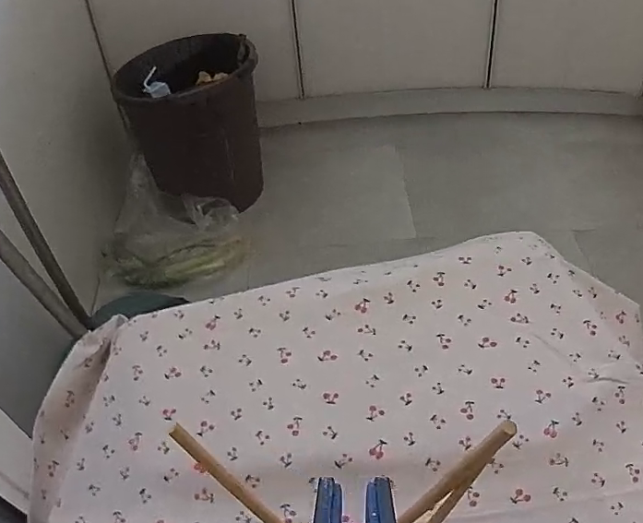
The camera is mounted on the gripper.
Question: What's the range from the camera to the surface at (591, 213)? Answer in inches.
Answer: 40.7 inches.

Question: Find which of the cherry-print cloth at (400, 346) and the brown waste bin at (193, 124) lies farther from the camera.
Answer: The brown waste bin.

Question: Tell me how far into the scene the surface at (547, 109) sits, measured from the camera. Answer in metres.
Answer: 1.251 metres.

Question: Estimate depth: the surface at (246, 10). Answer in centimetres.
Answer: 104.8 centimetres.

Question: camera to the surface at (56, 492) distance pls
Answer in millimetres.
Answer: 465 millimetres.

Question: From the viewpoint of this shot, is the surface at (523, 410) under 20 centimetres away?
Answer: No.

